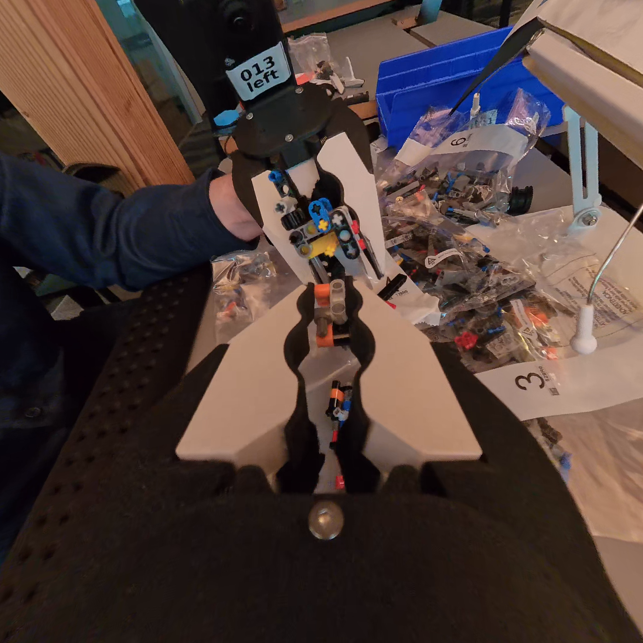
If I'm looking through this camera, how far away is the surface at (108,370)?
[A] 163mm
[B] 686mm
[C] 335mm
C
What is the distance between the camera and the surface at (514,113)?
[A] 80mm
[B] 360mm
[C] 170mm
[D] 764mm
B
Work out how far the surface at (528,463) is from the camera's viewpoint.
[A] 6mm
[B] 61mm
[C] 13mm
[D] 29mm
B
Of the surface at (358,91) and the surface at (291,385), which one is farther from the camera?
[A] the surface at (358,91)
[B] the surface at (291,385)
A
